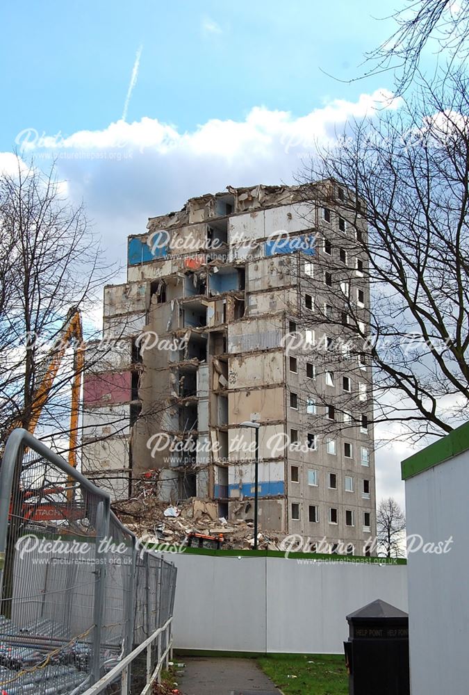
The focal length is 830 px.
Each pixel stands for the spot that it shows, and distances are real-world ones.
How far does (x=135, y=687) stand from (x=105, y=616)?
3.53m

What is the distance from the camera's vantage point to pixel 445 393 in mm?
16047

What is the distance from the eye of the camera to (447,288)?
15.8m

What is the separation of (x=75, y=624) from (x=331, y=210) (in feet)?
42.1

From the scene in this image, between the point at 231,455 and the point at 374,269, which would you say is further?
the point at 231,455

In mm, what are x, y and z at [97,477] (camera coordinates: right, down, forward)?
(-3013, 2868, 18312)

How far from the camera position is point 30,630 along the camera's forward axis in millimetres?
4164

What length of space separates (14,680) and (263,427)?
56.6m

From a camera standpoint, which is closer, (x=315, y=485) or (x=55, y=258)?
(x=55, y=258)

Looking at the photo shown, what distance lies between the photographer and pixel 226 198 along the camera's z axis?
235 feet

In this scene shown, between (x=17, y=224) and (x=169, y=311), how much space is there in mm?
53307

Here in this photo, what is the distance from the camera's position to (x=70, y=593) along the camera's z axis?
4926 millimetres

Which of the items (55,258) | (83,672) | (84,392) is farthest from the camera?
(84,392)

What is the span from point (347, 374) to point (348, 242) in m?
45.6

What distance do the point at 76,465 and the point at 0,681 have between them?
1558 centimetres

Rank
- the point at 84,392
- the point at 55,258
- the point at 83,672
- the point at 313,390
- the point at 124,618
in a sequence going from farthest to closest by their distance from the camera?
the point at 313,390 > the point at 84,392 > the point at 55,258 > the point at 124,618 > the point at 83,672

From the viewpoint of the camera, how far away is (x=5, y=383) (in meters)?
14.8

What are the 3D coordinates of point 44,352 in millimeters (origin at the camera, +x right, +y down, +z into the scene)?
(-3488, 95, 15242)

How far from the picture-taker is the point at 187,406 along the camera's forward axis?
67438mm

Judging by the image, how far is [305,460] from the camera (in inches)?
2394

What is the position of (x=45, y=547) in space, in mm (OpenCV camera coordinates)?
(-974, 1029, 4285)

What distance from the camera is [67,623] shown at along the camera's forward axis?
195 inches
